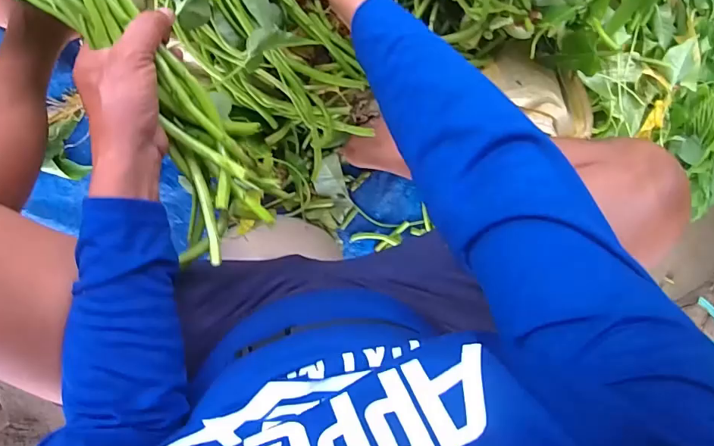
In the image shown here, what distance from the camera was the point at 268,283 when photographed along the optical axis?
1.538ft

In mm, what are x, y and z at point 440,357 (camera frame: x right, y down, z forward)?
(51, 81, 268)

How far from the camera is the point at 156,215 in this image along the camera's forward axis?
1.124ft

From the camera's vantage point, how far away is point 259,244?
0.673m

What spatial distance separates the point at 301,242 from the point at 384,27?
397 mm

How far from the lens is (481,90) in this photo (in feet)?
1.112

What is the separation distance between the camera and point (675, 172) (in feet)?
1.222

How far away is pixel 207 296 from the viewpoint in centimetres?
43.1

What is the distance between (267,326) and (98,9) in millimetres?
300

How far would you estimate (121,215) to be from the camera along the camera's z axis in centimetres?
31.1

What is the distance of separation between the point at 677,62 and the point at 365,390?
2.535 feet

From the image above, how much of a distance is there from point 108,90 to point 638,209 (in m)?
0.489

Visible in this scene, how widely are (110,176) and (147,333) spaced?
12.2 cm

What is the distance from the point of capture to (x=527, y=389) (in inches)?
8.52

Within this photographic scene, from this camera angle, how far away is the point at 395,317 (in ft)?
1.302

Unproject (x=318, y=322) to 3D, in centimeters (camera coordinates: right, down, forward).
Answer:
(-3.0, 8.4, 38.6)

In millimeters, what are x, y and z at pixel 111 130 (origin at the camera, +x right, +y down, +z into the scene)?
(-177, -64, 302)
